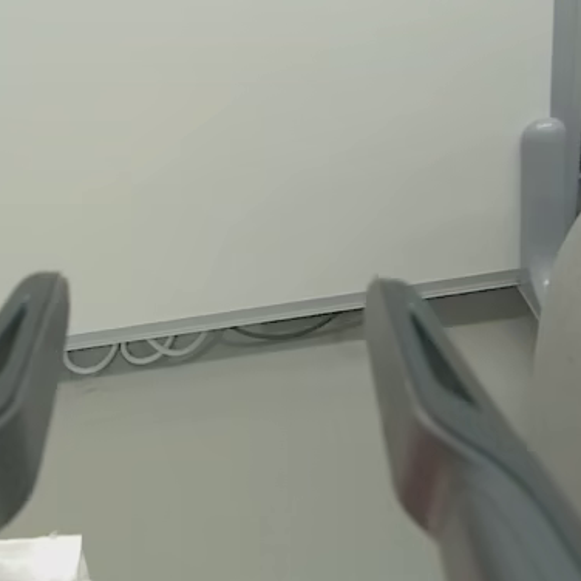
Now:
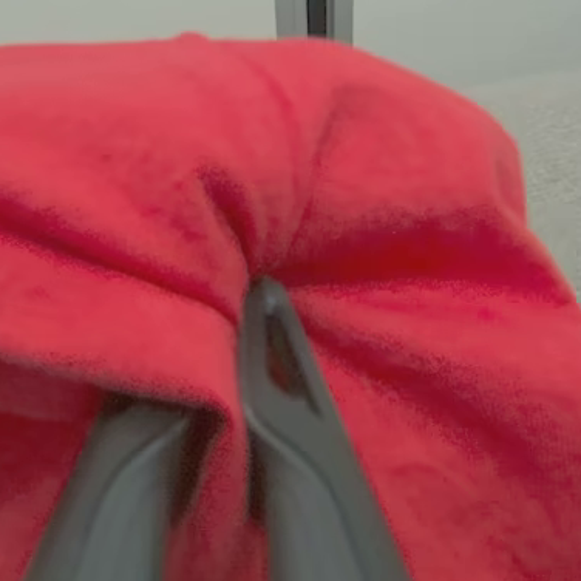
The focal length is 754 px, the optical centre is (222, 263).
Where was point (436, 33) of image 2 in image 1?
out of view
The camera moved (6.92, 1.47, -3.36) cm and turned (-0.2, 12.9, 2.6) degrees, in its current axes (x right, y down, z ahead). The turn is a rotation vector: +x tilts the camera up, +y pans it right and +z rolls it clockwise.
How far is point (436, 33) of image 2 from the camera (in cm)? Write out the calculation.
Match in image 1: out of view, so can't triangulate
Depth by eye ≈ 74.2 cm
